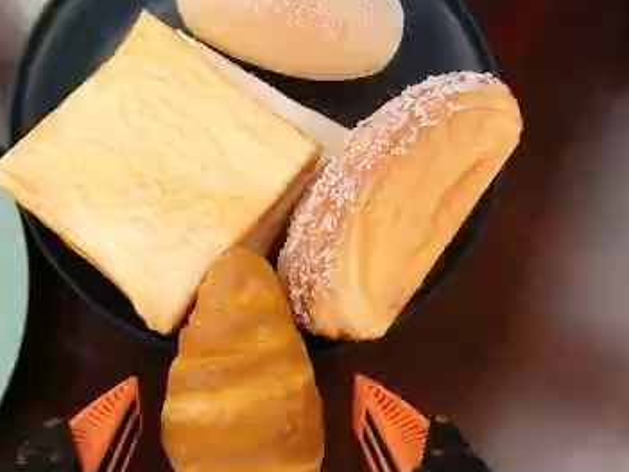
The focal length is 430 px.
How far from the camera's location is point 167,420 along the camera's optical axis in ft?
0.517

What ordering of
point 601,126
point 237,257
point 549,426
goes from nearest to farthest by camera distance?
point 237,257
point 549,426
point 601,126

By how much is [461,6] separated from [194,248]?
0.657 feet

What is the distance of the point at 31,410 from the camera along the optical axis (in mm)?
187

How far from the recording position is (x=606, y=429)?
0.229 meters

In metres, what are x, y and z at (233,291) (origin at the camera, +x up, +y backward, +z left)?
(-0.022, -0.170, 0.033)

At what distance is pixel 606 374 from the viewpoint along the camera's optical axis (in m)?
0.238

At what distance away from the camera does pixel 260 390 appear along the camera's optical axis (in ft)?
0.507

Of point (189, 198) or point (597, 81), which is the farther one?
point (597, 81)

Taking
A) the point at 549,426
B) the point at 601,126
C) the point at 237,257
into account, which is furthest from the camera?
the point at 601,126

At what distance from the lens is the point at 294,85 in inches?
9.82

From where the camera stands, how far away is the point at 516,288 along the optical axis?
24.4 cm

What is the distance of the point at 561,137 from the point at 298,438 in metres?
0.224

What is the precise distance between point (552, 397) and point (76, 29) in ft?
1.048

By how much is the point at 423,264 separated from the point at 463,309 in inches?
2.56

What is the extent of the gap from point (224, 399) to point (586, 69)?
27.7 cm

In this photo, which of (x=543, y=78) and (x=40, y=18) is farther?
(x=543, y=78)

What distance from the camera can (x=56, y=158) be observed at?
188 millimetres

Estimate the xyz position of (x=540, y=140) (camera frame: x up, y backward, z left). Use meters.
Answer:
(0.050, -0.271, -0.122)

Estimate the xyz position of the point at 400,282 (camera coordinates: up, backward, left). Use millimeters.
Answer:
(-20, -181, -34)

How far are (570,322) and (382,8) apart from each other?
0.604ft

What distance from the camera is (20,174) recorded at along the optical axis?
0.602 ft

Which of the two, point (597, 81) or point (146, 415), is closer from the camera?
point (146, 415)
